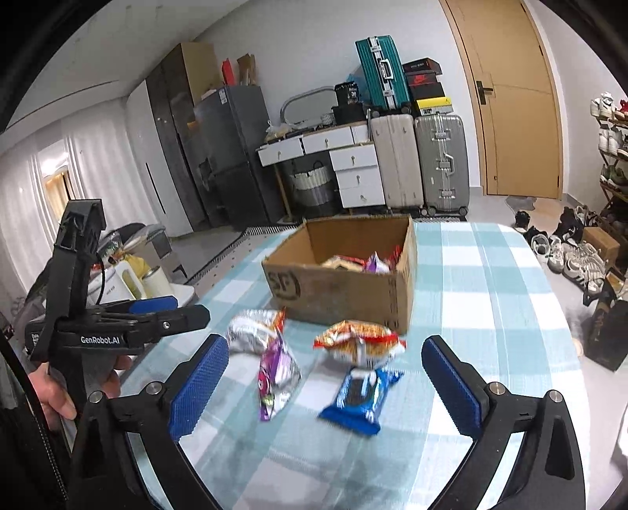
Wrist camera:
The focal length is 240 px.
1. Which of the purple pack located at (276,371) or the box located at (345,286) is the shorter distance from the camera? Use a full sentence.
Comparing the purple pack located at (276,371) with the box located at (345,286), the nearer to the camera is the purple pack.
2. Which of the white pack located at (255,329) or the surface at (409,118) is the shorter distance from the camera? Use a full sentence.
Comparing the white pack located at (255,329) with the surface at (409,118), the nearer to the camera is the white pack located at (255,329).
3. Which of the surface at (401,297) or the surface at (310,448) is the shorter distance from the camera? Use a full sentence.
Comparing the surface at (401,297) with the surface at (310,448), the nearer to the camera is the surface at (310,448).
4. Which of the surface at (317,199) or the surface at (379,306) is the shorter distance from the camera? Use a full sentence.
Comparing the surface at (317,199) with the surface at (379,306), the nearer to the camera is the surface at (379,306).
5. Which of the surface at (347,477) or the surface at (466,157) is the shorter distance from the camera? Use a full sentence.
Comparing the surface at (347,477) with the surface at (466,157), the nearer to the camera is the surface at (347,477).
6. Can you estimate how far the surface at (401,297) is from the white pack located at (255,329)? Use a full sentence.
The distance of the white pack located at (255,329) from the surface at (401,297) is about 20.8 centimetres.
